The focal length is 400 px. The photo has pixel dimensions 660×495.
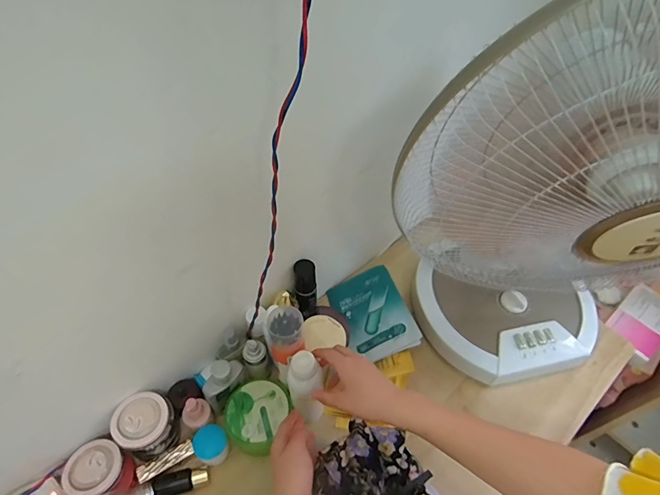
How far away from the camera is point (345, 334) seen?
0.648 metres

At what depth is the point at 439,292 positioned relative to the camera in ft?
2.315

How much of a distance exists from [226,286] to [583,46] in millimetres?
503

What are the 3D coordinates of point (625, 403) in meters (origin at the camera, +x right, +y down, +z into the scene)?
(0.673, 0.355, 0.916)

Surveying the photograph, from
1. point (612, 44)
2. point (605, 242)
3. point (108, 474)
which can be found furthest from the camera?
point (108, 474)

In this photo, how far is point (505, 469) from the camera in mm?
383

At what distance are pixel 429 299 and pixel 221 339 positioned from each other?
0.353m

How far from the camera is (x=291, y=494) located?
0.418 metres

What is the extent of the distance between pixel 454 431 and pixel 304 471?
0.170 m

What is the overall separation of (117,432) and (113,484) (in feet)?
0.225

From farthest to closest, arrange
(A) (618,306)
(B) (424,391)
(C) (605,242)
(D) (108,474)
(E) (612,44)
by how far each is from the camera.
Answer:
(A) (618,306) → (B) (424,391) → (D) (108,474) → (C) (605,242) → (E) (612,44)

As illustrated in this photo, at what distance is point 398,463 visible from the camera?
51.6 cm

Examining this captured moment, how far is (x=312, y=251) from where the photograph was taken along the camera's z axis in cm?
67.8

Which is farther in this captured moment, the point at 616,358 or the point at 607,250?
the point at 616,358

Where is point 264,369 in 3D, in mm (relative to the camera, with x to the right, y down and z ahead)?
(-103, 194, 638)

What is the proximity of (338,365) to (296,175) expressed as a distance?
265 mm

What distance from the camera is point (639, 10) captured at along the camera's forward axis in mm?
315

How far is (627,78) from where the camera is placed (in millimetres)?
379

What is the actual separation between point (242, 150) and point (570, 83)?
359 mm

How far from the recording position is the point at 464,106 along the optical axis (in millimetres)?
408

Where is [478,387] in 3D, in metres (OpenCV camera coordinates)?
(0.249, 0.235, 0.674)

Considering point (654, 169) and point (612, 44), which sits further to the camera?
point (654, 169)

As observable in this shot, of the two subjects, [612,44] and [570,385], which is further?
[570,385]
